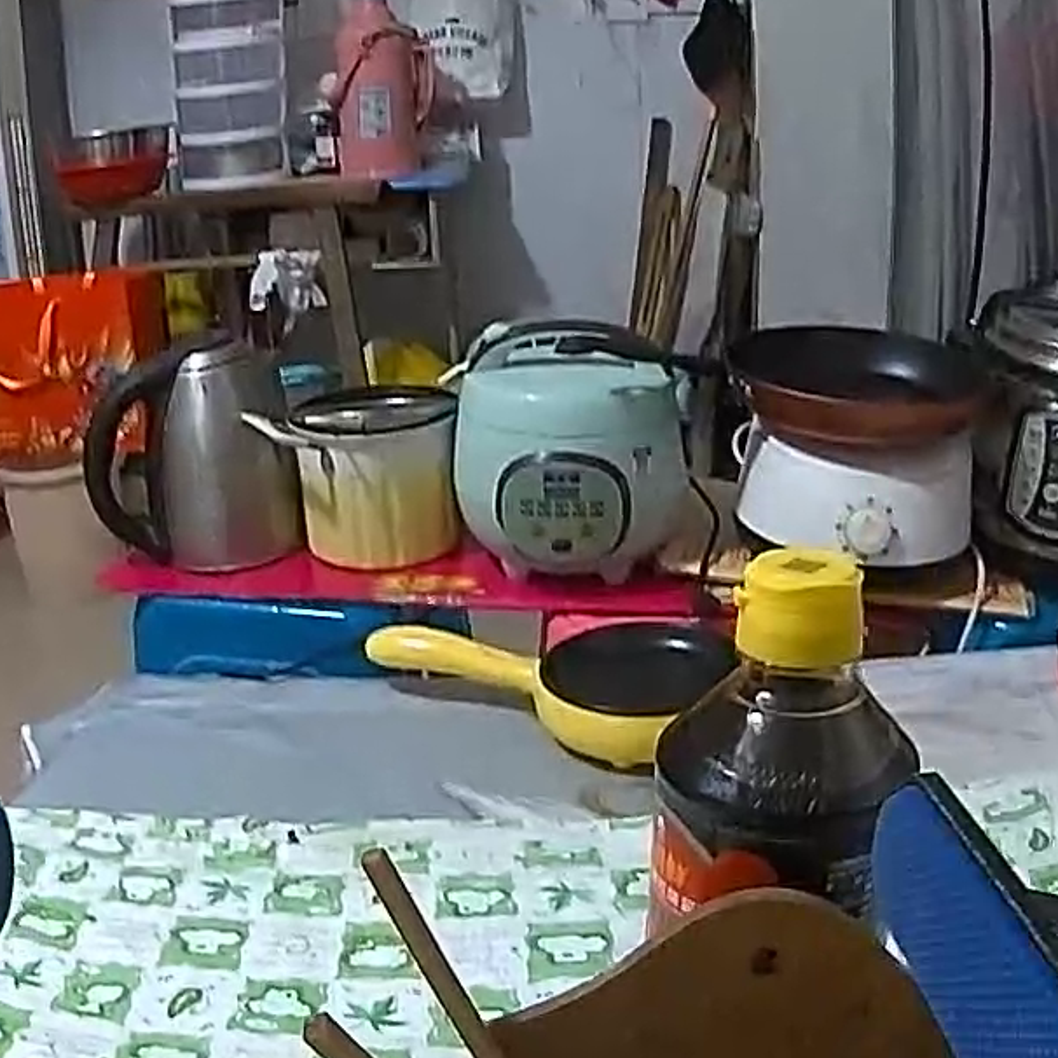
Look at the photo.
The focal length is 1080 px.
**If a robot mixed up left and right and fetched what it thought was the right one of the kettle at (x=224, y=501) and the rice cooker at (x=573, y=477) in this image, which would it bring, the kettle or the rice cooker?**
The kettle

**If you stuck a marker halfway between the rice cooker and the kettle, which side of the marker would the kettle be on, left or right?**
Left

